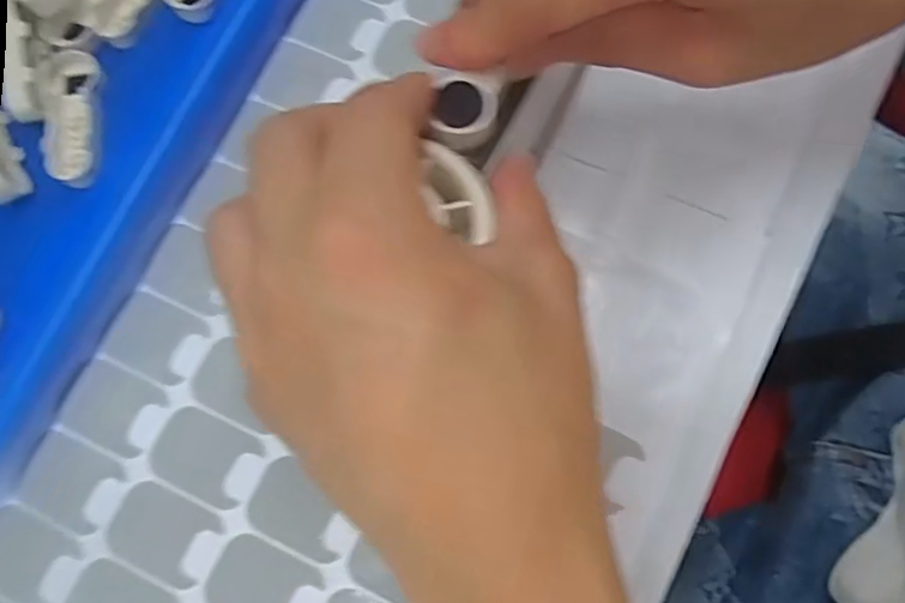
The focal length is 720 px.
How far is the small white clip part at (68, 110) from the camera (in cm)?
25.9
